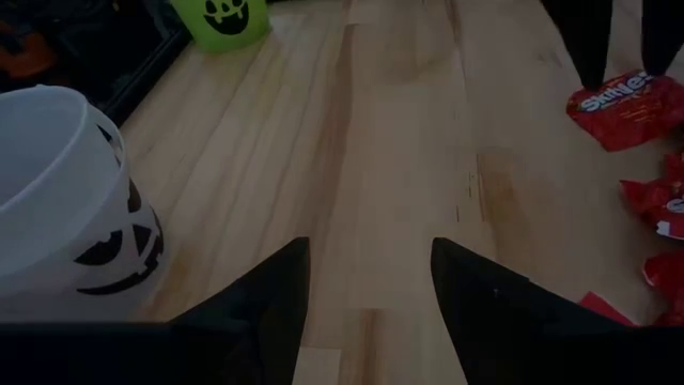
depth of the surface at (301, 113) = 13.9in.
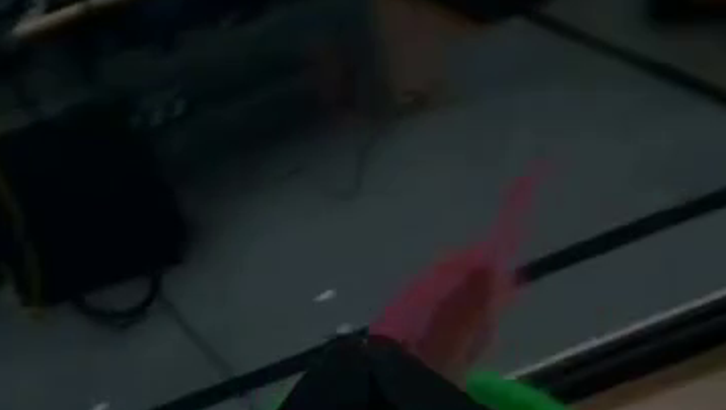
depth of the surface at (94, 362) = 73.9in.
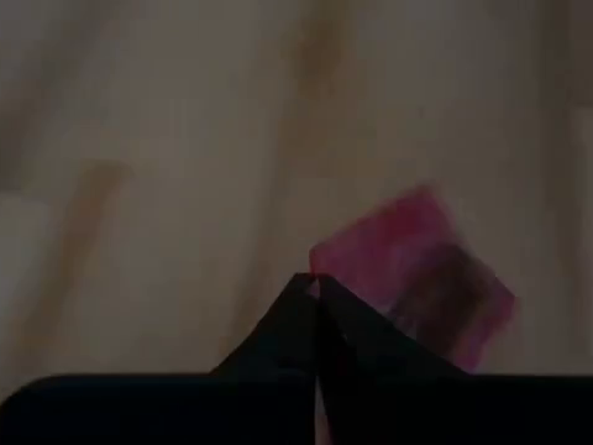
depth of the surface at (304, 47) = 8.3in.
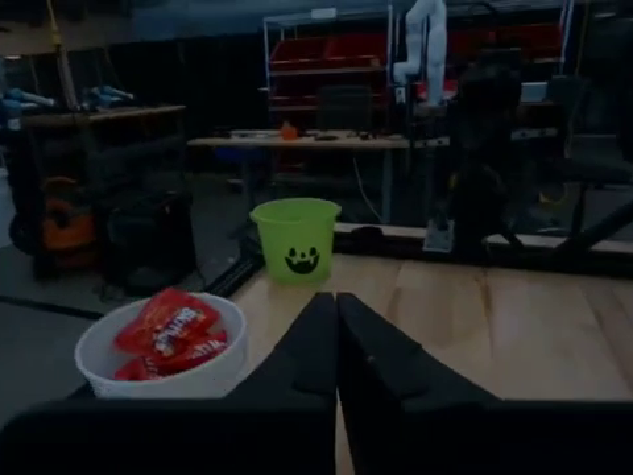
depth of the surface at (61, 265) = 106.4in.
